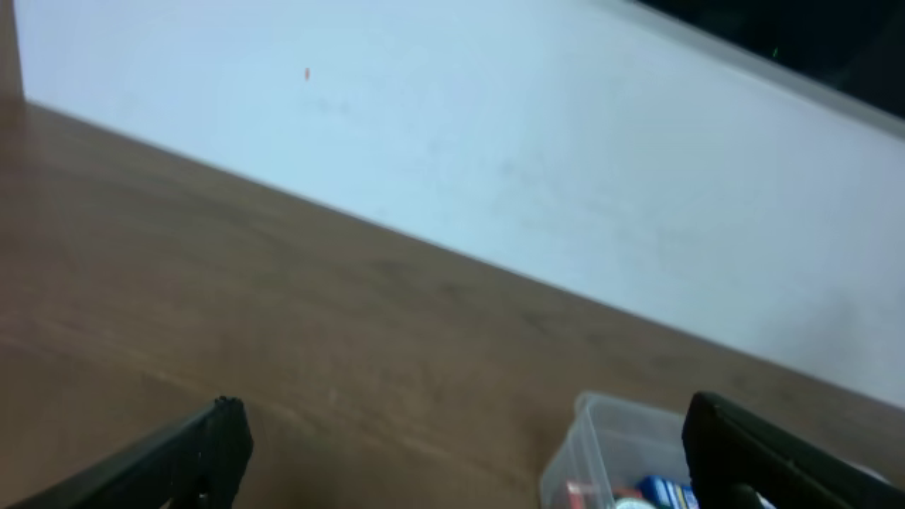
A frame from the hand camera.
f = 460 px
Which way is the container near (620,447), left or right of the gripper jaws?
Right, as far as I can tell.
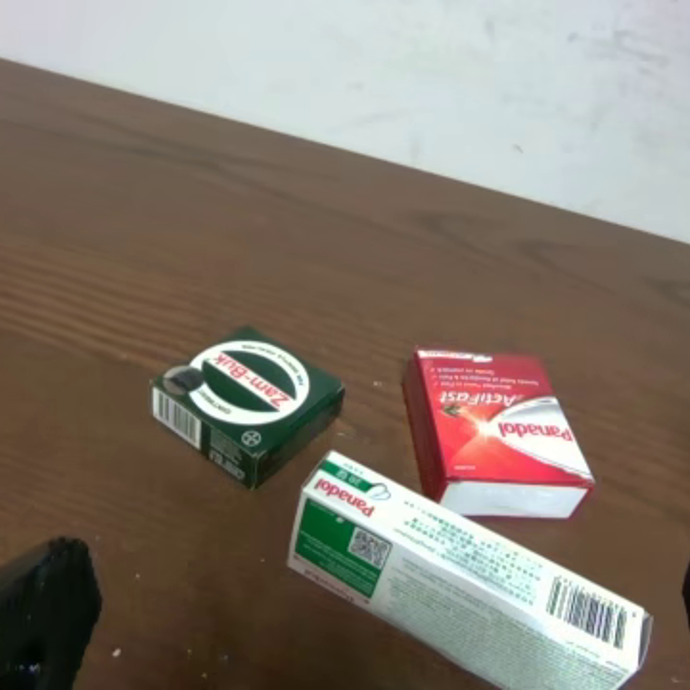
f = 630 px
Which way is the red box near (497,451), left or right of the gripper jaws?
Right, as far as I can tell.
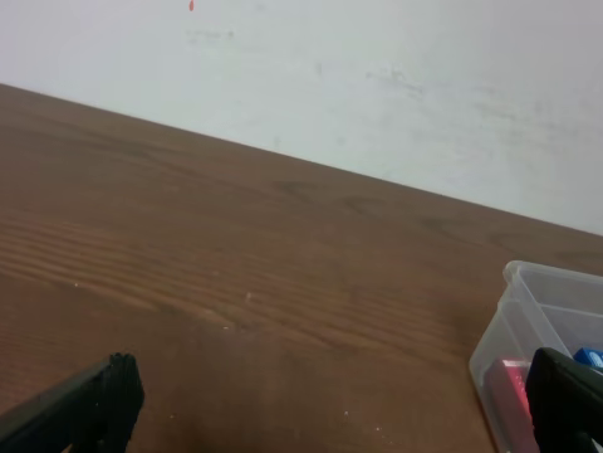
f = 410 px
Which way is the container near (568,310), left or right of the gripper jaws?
Right, as far as I can tell.
